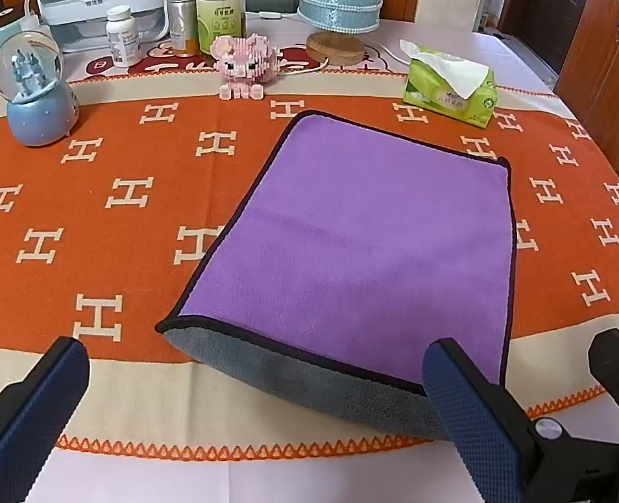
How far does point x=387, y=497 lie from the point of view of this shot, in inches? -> 10.1 inches
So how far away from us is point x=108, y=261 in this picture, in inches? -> 13.6 inches
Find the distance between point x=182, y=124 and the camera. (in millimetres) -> 471 millimetres
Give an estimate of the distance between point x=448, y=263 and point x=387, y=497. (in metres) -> 0.224 metres
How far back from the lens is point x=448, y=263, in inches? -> 15.0 inches
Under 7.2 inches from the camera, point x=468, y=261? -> no
